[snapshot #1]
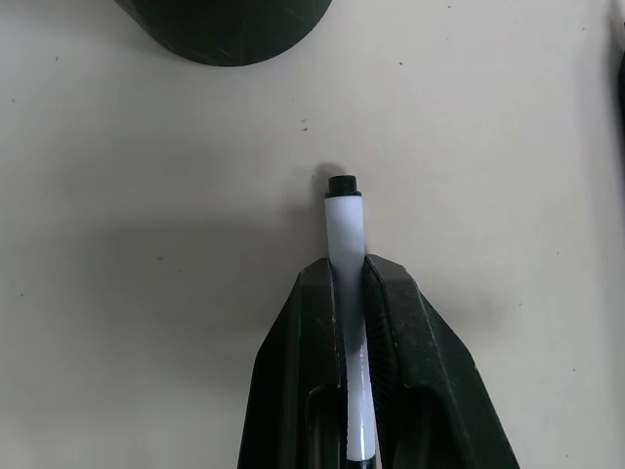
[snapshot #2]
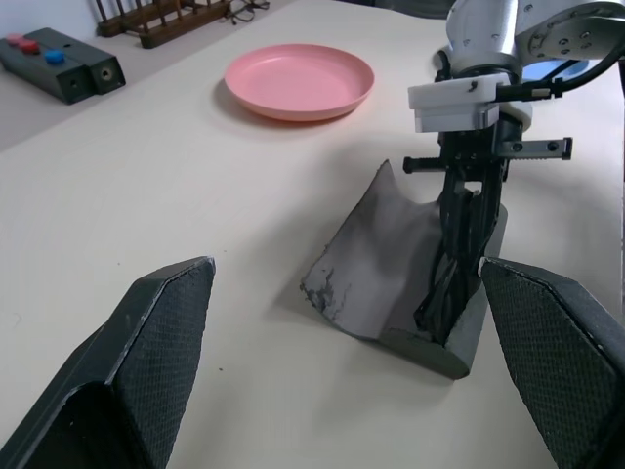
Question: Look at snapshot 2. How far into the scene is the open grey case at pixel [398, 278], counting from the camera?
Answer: Depth: 29.4 cm.

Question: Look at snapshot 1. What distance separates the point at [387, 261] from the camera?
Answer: It's 9.6 cm away.

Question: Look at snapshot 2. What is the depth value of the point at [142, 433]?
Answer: It's roughly 6.2 cm from the lens.

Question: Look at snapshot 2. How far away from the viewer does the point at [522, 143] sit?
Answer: About 24.2 cm.

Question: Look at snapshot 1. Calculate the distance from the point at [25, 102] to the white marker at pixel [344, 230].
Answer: I get 8.9 cm.

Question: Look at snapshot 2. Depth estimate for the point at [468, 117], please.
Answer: The camera is 22.2 cm from the point at [468, 117].

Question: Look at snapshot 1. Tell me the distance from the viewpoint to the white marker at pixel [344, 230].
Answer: Roughly 9.6 cm from the viewpoint.

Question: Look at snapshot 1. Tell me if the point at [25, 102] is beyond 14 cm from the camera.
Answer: No

